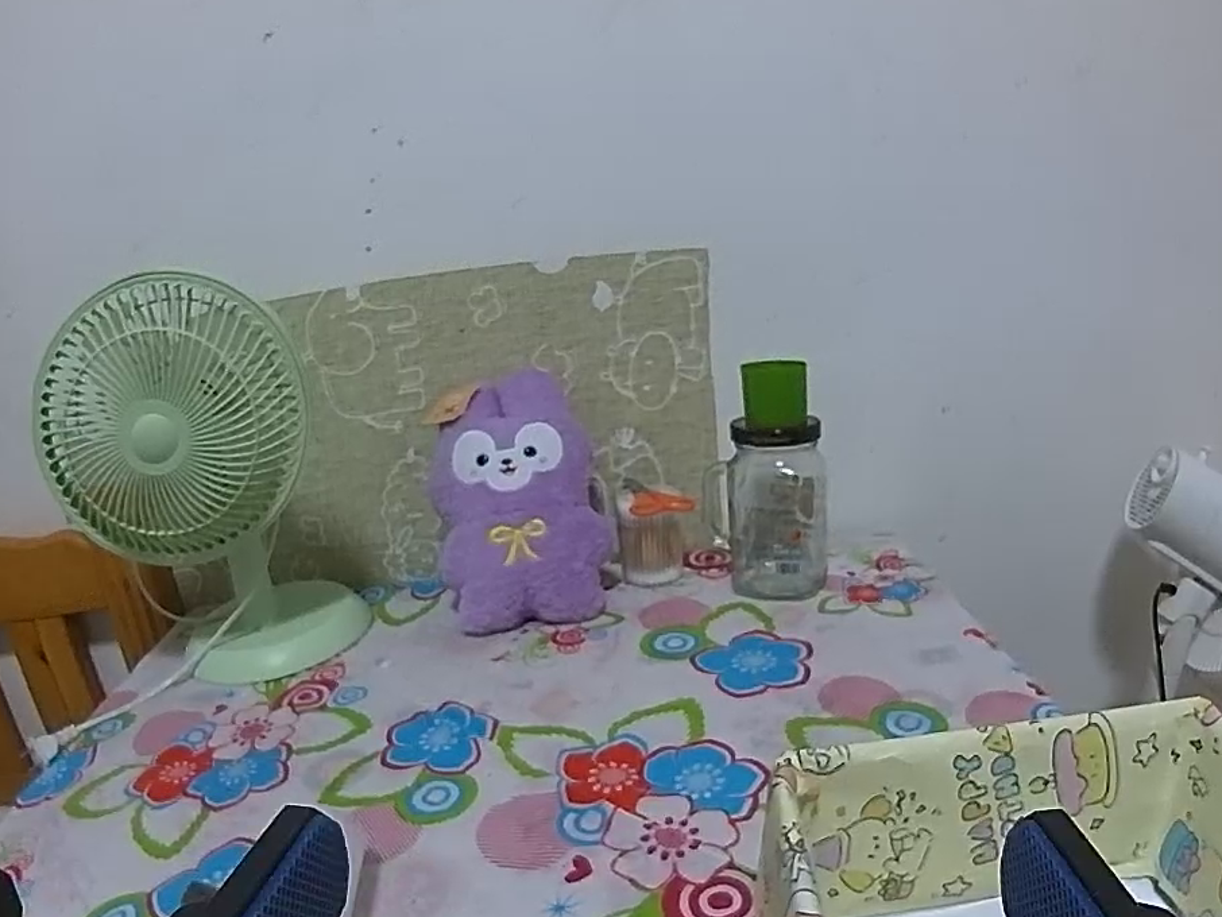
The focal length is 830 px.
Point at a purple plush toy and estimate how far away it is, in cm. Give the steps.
Location: (525, 552)
Opposite edges: (438, 509), (588, 490)
Size in the image = sqrt((588 - 438)^2 + (509 - 490)^2) = 151 px
Physical size: about 12.4 cm
Distance from the camera = focal length * physical size / size in the image = 830 * 12.4 / 151 = 68.2 cm
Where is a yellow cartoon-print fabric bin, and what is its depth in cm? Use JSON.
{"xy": [1184, 807], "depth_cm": 29.9}
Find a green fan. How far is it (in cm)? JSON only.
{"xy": [165, 387], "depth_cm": 47.1}
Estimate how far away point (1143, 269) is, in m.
0.73
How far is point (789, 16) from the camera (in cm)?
62.2
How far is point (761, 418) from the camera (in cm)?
62.8
